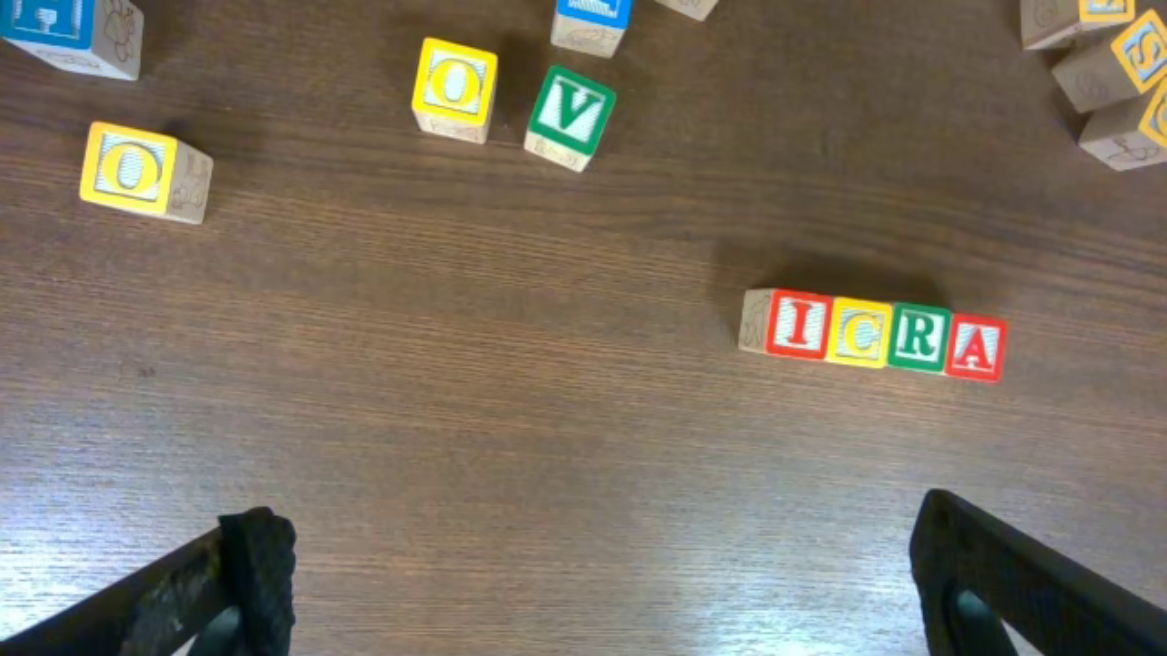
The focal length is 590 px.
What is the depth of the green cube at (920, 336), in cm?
27.2
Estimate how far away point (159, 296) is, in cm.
25.4
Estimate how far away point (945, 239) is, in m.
0.308
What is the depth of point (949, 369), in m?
0.278
